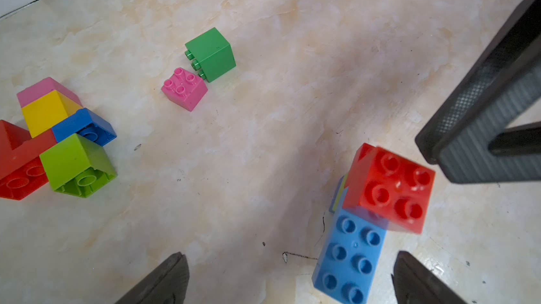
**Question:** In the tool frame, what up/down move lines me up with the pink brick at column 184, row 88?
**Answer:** Up by 3.6 cm

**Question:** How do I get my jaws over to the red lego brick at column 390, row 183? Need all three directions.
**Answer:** Right by 5.5 cm, then up by 1.9 cm, then forward by 3.1 cm

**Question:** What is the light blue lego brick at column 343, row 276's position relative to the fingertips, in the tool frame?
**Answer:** Right by 3.3 cm, then down by 3.5 cm, then forward by 1.9 cm

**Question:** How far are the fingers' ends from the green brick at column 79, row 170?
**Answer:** 19.5 cm

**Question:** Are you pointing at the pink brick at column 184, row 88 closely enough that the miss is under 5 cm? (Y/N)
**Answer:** N

